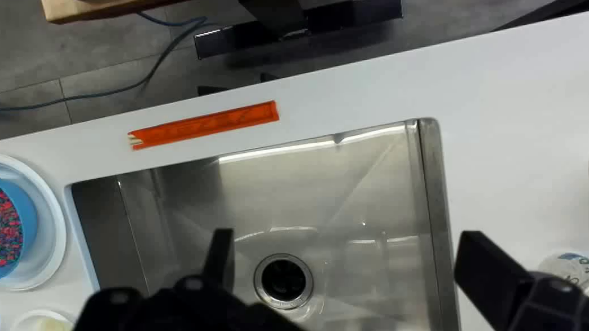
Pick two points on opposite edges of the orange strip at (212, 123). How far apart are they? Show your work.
True size ≈ 22.7 cm
Edge pixels: (129, 141), (276, 110)
Size in the image = √((276 − 129)² + (141 − 110)²) = 150 px
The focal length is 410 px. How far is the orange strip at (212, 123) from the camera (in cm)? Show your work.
Depth = focal length × true size ÷ size in the image = 410 × 22.7 ÷ 150 = 62.0 cm
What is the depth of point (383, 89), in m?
0.54
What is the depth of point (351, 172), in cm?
73.5
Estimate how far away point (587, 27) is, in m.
0.48
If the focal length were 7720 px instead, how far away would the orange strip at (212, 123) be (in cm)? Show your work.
Depth = focal length × true size ÷ size in the image = 7720 × 22.7 ÷ 150 = 1168.3 cm
